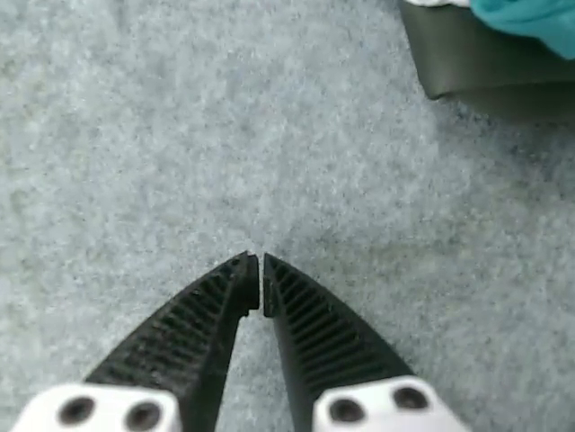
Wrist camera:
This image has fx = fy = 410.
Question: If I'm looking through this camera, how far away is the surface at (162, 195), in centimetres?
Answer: Depth: 13.9 cm.

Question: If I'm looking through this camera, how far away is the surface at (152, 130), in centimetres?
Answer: Depth: 14.0 cm.

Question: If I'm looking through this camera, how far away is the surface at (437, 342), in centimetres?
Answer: Depth: 13.6 cm.

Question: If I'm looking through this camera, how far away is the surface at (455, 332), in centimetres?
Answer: Depth: 13.6 cm.

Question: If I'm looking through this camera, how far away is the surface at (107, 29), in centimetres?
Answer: Depth: 14.3 cm.

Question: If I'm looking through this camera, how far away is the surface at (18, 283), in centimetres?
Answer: Depth: 13.7 cm.

